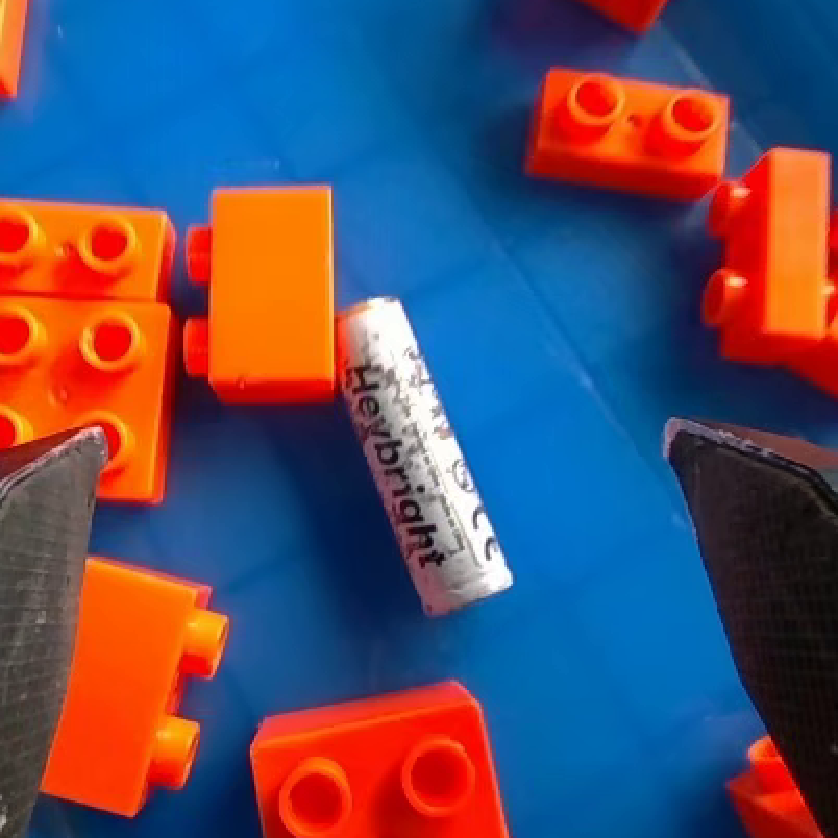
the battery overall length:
4.5 cm
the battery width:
1.3 cm
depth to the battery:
11.3 cm
